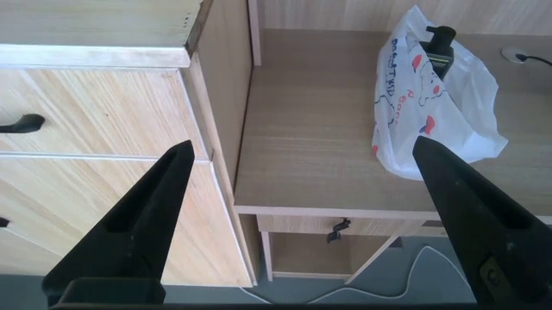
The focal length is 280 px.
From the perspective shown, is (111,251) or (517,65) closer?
(111,251)

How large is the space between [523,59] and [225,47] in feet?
2.141

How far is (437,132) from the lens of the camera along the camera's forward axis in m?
0.355

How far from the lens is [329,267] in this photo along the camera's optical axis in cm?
89.7

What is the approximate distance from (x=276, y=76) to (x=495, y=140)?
38.7 cm

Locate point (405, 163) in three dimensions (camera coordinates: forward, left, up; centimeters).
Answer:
(39.1, -18.2, -0.5)

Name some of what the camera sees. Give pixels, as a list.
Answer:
- wooden drawer fronts (95, 215)

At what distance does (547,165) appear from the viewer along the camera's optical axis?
456mm

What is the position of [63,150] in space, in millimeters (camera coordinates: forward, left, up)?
(331, 249, 11)

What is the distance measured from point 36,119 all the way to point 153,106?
4.98 inches

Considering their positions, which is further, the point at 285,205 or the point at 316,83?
the point at 316,83

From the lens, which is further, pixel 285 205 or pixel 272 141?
pixel 272 141

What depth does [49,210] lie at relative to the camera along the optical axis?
0.501 meters

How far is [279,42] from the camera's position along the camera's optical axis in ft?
2.121

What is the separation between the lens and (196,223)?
0.496 meters

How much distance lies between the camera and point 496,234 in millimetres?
78

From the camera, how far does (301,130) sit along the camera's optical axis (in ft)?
1.630

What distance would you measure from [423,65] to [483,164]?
0.194m
